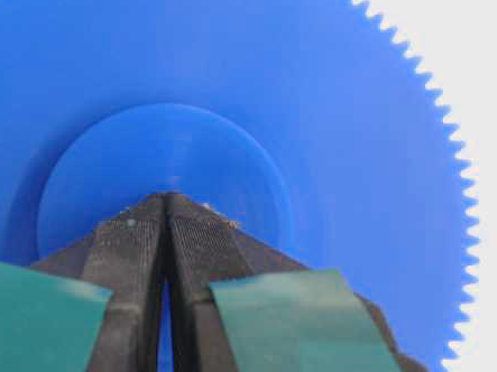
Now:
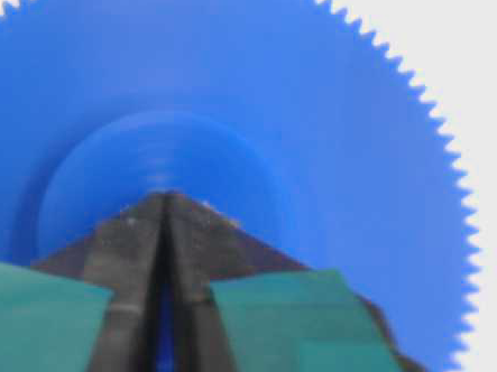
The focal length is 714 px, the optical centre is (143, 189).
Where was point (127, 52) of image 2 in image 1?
out of view
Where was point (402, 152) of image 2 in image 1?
out of view
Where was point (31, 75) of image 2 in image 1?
out of view
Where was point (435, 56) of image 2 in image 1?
out of view
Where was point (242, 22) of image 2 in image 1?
out of view
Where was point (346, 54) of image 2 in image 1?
out of view
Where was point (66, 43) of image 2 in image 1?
out of view
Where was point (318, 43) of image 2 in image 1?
out of view
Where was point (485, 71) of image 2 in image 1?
out of view
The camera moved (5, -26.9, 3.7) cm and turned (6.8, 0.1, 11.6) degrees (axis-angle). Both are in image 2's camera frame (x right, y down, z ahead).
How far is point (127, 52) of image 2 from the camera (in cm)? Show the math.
In image 1: out of view, so can't triangulate
Depth ≈ 17.3 cm
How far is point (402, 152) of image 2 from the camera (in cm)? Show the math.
In image 1: out of view, so can't triangulate
Depth ≈ 17.1 cm
